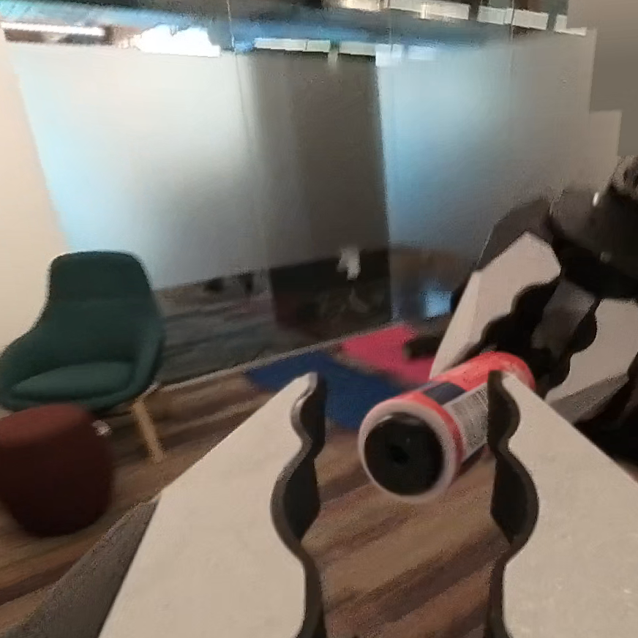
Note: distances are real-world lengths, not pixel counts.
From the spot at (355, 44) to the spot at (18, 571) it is 378 cm.
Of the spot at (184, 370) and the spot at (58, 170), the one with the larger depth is the spot at (184, 370).
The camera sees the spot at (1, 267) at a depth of 339 cm.
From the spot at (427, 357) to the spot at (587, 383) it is 391 cm.
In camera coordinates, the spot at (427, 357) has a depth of 405 cm.
